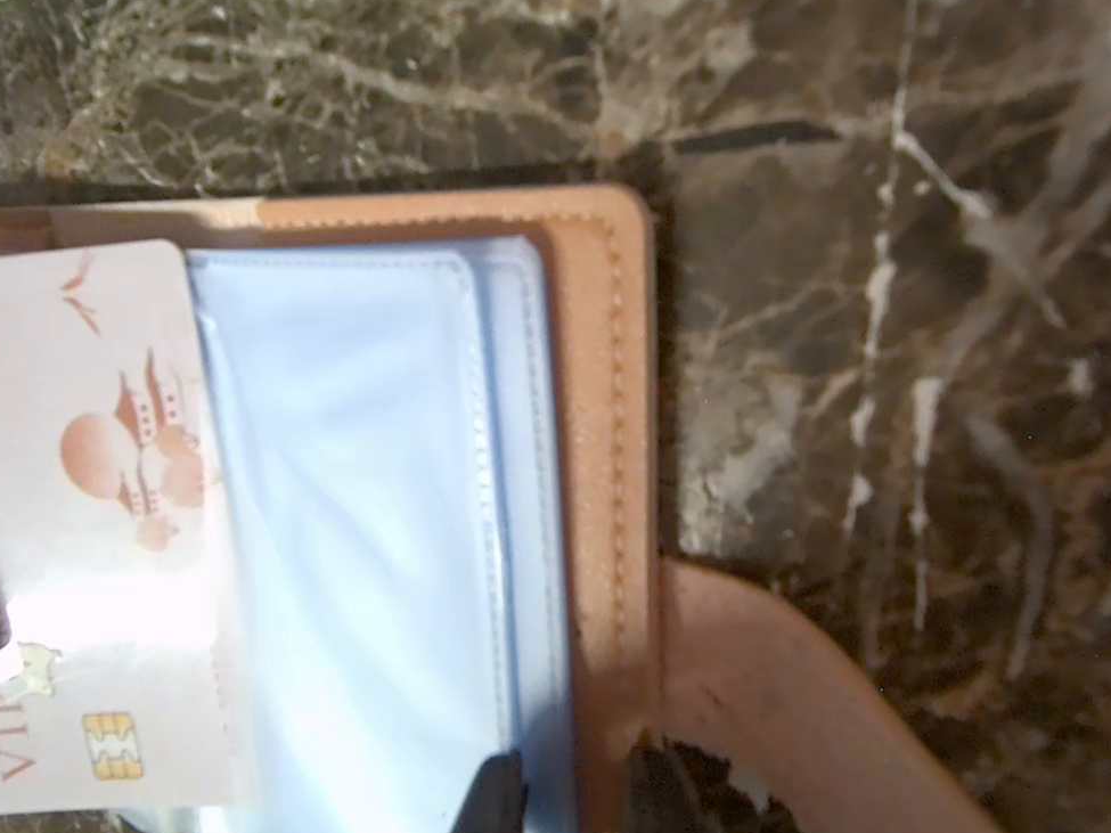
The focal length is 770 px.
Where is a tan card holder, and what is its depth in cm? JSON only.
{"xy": [707, 664], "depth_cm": 9.0}
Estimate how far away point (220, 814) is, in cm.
12.7
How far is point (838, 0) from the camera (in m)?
0.07
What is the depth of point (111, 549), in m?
0.12
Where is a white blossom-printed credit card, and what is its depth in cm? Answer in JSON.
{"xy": [23, 361], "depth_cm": 11.3}
